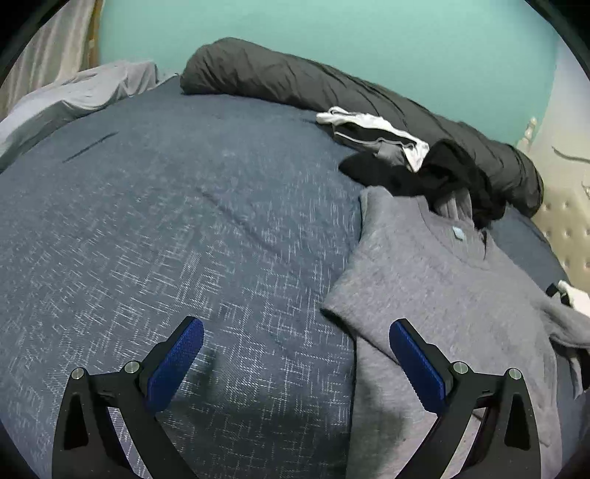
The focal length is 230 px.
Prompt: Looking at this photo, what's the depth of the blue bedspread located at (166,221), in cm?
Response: 19.8 centimeters

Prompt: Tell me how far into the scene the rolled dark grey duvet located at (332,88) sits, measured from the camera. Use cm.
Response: 55.4 centimeters

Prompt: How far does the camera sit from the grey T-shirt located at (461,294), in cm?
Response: 21.8 centimeters

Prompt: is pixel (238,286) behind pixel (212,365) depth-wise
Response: yep

